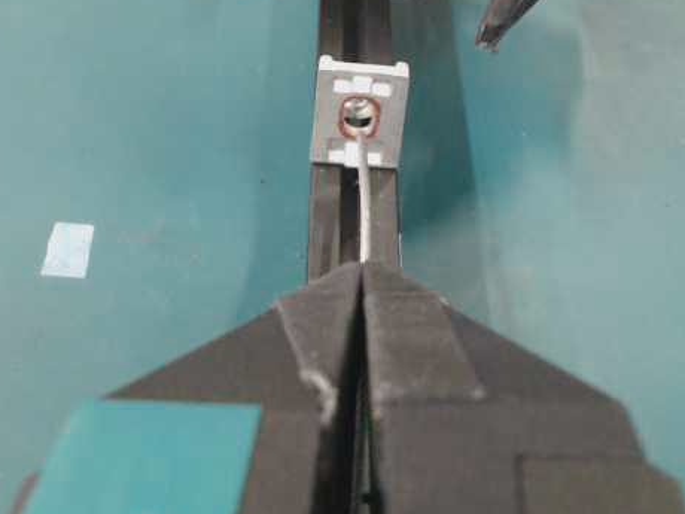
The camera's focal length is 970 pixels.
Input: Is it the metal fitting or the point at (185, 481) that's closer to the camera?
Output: the point at (185, 481)
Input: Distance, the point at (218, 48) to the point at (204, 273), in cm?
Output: about 9.2 centimeters
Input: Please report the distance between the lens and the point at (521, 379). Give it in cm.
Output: about 9.0 centimeters
